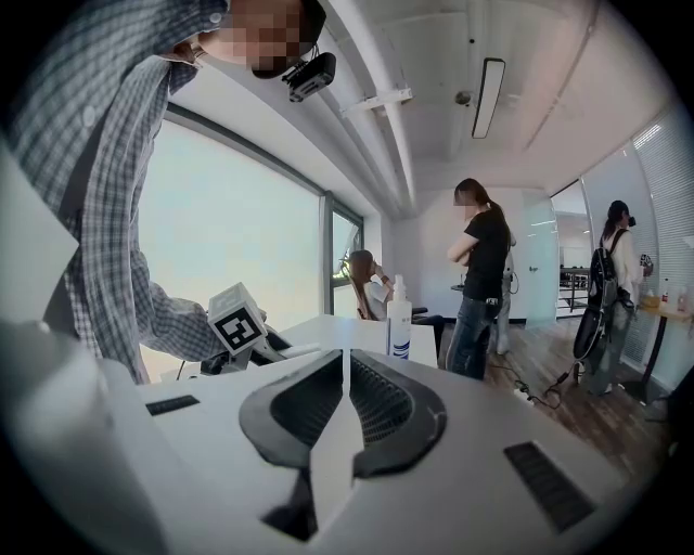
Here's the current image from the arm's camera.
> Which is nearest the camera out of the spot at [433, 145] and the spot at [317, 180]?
The spot at [317, 180]
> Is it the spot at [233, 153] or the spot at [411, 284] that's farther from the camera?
The spot at [411, 284]
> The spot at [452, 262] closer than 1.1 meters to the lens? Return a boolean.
False
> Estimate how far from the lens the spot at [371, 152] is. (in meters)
1.18 meters
